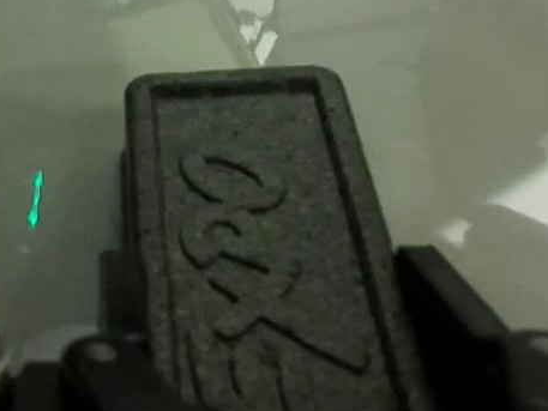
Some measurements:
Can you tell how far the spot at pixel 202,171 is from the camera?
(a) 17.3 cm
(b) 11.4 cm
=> (a)
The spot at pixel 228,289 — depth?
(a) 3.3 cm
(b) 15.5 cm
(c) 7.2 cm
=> (b)
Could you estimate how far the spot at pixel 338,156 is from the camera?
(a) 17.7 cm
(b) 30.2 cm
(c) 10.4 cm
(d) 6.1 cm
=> (a)
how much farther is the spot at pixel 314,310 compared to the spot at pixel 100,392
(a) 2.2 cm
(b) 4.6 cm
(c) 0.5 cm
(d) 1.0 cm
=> (b)
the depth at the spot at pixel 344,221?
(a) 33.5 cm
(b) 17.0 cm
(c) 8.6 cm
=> (b)
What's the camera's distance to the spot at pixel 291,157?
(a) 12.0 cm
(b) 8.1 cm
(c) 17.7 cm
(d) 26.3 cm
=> (c)
